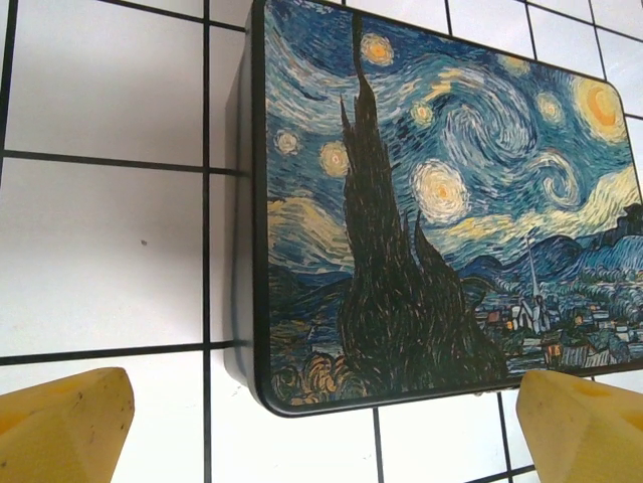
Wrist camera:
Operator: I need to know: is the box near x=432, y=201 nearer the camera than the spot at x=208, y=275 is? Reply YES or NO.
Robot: YES
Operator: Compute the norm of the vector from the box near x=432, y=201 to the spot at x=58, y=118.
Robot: 197 mm
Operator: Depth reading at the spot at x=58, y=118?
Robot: 208 mm
